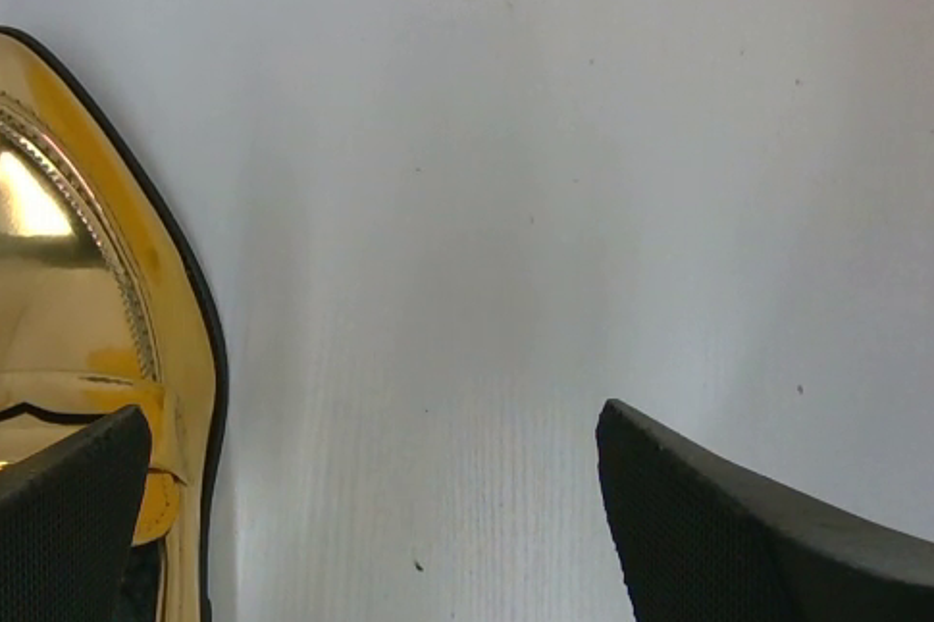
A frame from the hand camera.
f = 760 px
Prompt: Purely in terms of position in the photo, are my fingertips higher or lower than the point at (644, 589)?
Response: Higher

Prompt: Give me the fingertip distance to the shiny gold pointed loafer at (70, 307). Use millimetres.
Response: Approx. 140mm

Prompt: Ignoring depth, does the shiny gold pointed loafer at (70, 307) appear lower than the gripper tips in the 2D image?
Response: No

